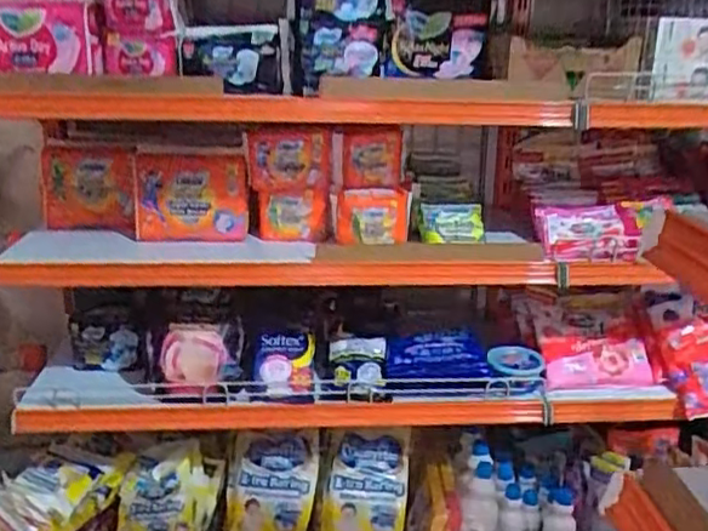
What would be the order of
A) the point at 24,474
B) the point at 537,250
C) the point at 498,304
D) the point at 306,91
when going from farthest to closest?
1. the point at 498,304
2. the point at 24,474
3. the point at 537,250
4. the point at 306,91

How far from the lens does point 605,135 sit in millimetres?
1373

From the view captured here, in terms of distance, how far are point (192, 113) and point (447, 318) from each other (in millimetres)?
839

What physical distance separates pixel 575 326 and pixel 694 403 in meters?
0.239

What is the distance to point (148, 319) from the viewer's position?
123.8 centimetres

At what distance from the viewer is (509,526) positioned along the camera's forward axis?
1372mm

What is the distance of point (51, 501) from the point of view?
125.2 centimetres

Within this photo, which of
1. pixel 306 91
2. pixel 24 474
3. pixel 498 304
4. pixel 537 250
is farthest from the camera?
pixel 498 304

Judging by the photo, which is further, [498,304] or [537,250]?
[498,304]

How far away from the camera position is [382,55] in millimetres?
942

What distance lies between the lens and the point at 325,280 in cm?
112.6

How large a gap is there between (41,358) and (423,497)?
2.550ft

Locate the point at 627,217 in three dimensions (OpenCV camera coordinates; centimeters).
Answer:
(45.8, -8.0, 122.1)

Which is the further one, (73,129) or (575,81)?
(73,129)

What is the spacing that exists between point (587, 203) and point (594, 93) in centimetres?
26.3

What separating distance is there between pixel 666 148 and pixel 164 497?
43.81 inches

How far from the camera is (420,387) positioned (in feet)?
4.131

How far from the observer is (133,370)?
128.4cm

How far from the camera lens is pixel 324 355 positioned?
128.4 cm

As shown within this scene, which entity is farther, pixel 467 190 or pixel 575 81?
pixel 467 190

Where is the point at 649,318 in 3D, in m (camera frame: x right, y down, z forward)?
(0.550, 0.098, 1.356)

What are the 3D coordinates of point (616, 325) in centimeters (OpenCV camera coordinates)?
(49.4, 11.3, 137.2)

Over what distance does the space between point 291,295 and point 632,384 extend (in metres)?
0.633
